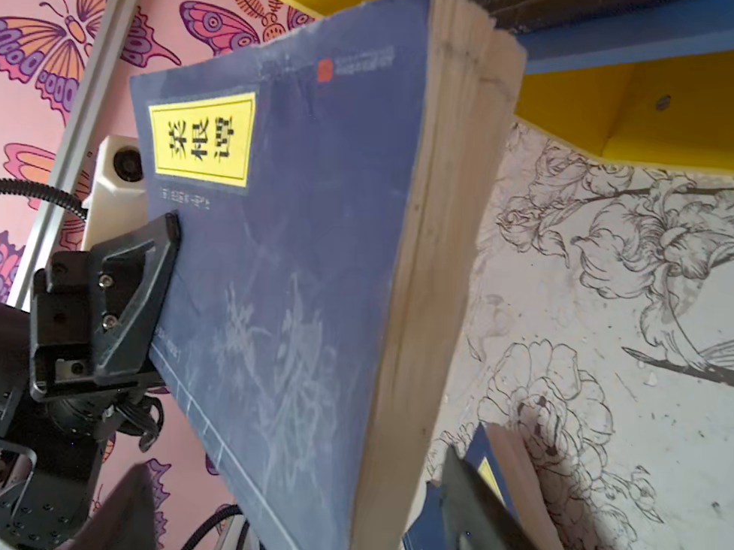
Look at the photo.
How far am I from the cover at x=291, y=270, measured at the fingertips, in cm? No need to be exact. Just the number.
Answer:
6
